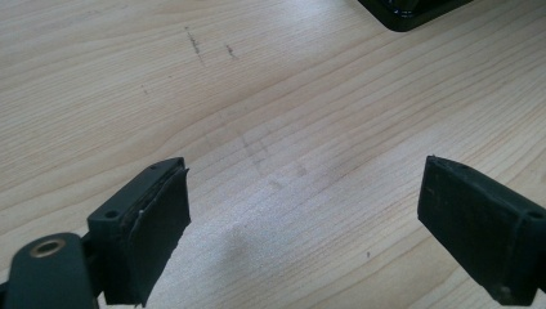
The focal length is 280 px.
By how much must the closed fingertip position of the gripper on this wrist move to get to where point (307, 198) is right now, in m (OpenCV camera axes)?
(0.009, 0.016, 0.036)

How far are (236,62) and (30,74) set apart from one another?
14.1cm

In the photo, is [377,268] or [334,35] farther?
[334,35]

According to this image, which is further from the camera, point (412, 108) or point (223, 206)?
point (412, 108)

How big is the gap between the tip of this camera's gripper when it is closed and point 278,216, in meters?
0.04

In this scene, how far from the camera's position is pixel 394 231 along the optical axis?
14.1 centimetres

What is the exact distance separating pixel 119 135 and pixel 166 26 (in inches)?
3.70

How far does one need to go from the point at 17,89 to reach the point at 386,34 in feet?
0.84

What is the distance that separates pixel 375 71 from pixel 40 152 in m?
0.21

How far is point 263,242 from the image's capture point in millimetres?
141

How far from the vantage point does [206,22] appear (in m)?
0.21

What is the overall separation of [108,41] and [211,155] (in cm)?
12.4

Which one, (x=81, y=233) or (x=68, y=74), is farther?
(x=68, y=74)

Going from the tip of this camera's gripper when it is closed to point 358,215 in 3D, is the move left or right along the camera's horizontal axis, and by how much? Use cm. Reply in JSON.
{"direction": "right", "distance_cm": 3.5}

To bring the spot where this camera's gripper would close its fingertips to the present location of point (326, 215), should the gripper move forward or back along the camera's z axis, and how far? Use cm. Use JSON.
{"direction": "forward", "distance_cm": 3.2}

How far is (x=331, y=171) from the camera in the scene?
0.16 meters

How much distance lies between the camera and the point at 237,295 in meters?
0.13

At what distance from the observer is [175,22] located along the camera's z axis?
0.685ft

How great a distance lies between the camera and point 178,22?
0.21 metres

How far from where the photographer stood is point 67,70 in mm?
191

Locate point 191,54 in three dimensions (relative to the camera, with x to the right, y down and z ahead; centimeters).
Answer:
(-5.7, -7.0, 19.5)

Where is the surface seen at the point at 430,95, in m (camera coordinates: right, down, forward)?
(0.100, -0.037, 0.176)

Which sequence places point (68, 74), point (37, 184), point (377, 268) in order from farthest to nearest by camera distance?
point (68, 74), point (37, 184), point (377, 268)

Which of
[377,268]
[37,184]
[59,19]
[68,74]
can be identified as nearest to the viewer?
[377,268]

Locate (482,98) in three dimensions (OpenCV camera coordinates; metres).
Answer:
(0.131, -0.035, 0.174)

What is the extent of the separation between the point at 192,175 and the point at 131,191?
8.5 centimetres

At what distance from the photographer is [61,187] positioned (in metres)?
0.15
